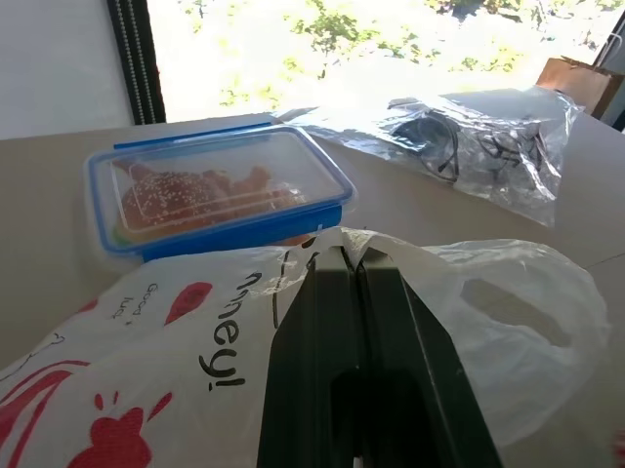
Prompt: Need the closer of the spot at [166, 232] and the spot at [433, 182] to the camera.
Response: the spot at [166, 232]

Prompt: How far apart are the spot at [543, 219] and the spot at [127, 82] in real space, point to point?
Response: 83.2 centimetres

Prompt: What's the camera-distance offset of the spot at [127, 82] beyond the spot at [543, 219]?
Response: 39.1 centimetres

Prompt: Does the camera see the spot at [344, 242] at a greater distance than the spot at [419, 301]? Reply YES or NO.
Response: YES

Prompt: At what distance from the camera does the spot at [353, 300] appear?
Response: 7.6 centimetres

